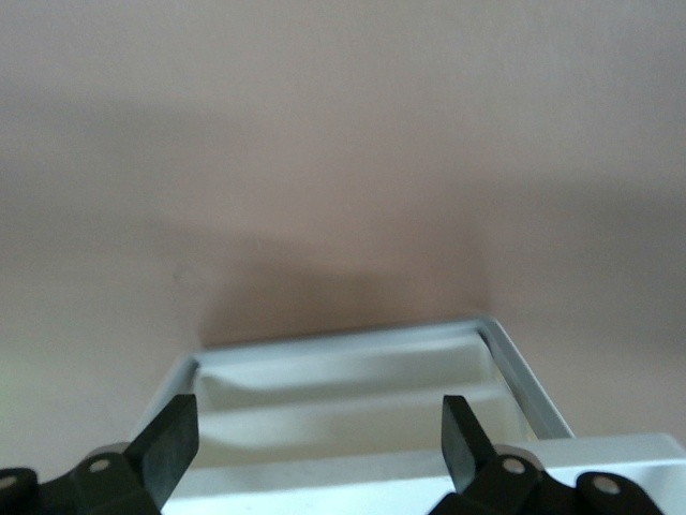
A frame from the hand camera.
1. Please report the distance between the lens and the surface at 531,467. (Unit: centimeters)
10.3 centimeters
2. When you look at this picture and think about how far things are from the camera, which would you say is nearer, the surface at 149,270 or the surface at 381,130?
the surface at 381,130
3. How far back is the surface at 496,252 relative to the surface at 511,494, as seen by the camera? (Unit: centimeters)
24.9 centimeters
4. Is distance camera to the surface at 97,57 smaller than 69 centimeters?
yes
5. How far is the surface at 384,259 from where the picture was taken? (Unit: centimeters)
34.7 centimeters
6. How distant is the surface at 496,252 from the surface at 511,494? (Unit: centimeters)
27.0 centimeters
